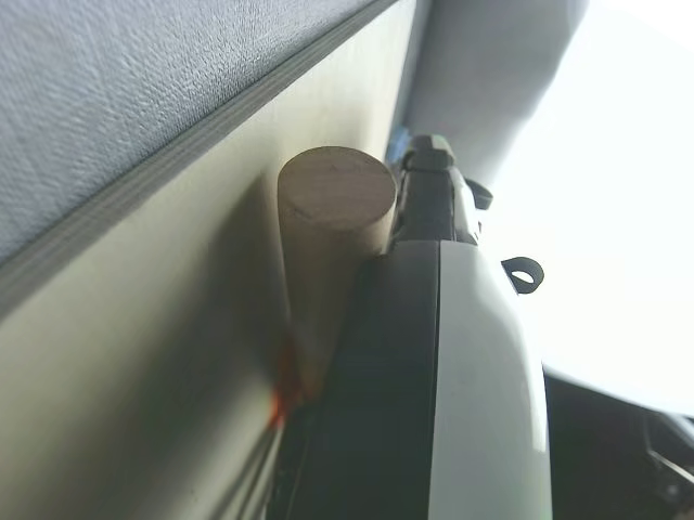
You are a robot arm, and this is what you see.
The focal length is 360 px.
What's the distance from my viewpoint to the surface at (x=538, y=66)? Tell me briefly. Roughly 25.8 cm from the viewpoint.
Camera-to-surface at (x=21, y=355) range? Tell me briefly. Depth: 4.5 cm.
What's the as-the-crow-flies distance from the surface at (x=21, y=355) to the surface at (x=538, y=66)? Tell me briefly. ~31.6 cm
